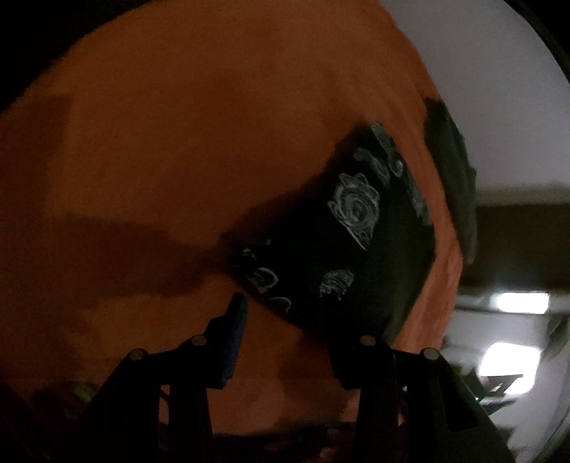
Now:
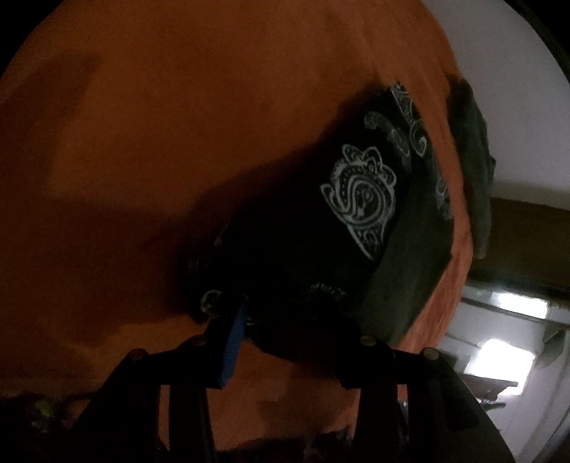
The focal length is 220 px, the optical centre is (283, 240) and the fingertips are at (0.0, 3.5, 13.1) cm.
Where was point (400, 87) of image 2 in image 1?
[379, 124]
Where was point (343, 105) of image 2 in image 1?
[338, 147]
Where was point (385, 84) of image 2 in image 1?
[368, 121]
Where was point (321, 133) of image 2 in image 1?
[324, 166]
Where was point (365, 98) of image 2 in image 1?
[353, 137]
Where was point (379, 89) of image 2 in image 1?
[363, 128]
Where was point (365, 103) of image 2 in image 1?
[353, 141]
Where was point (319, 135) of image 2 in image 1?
[323, 167]
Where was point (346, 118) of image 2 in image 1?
[341, 153]
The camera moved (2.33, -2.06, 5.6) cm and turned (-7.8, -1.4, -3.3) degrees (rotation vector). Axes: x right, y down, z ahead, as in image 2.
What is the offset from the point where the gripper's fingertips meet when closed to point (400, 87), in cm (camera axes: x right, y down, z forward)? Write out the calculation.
In image 1: (379, 124)
Lens distortion: too large to triangulate
Estimated depth ≈ 15.3 cm
Right of the camera ≈ 11.5 cm
Down from the camera ≈ -15.0 cm
Offset = (right, down, depth) − fingertips = (11.5, -15.0, 15.3) − (0.0, 3.5, 13.1) = (11.5, -18.5, 2.2) cm
Is that point where the fingertips would close? no
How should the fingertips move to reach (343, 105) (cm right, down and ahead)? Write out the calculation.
In image 1: (338, 147)
Lens distortion: too large to triangulate
Estimated depth ≈ 14.4 cm
Right of the camera ≈ 4.7 cm
Down from the camera ≈ -10.6 cm
Offset = (right, down, depth) − fingertips = (4.7, -10.6, 14.4) − (0.0, 3.5, 13.1) = (4.7, -14.1, 1.3) cm
Is that point where the fingertips would close? no
